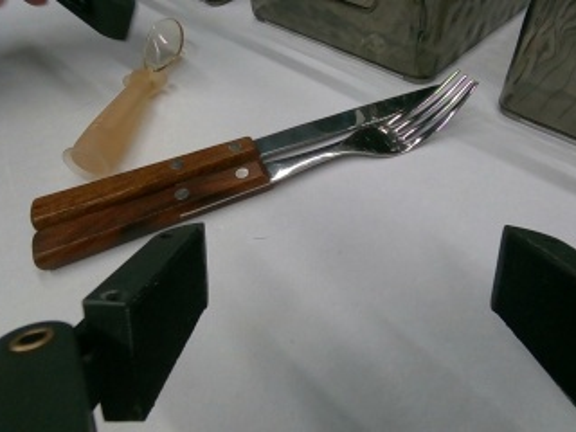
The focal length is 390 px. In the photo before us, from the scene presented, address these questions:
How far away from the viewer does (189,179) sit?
0.17m

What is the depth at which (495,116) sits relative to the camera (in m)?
0.19

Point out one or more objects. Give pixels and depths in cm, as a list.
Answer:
- knife (146, 180): 17.0 cm

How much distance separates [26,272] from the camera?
6.42 inches

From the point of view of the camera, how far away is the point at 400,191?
163mm

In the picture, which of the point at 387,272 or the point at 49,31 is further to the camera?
the point at 49,31

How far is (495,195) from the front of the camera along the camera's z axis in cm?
15.6

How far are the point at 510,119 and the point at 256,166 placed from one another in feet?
0.41

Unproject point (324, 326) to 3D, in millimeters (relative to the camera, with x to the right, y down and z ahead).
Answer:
(13, 37, 131)

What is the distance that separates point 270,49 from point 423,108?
0.11m

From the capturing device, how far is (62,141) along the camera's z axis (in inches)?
8.59

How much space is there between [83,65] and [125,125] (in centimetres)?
10.4

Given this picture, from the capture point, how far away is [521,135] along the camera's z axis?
0.577 feet

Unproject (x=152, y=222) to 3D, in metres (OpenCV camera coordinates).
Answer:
(-0.055, 0.003, 0.162)

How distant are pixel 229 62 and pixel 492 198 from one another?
0.582 ft

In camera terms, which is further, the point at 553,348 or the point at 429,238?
the point at 429,238

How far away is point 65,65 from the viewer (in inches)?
10.78
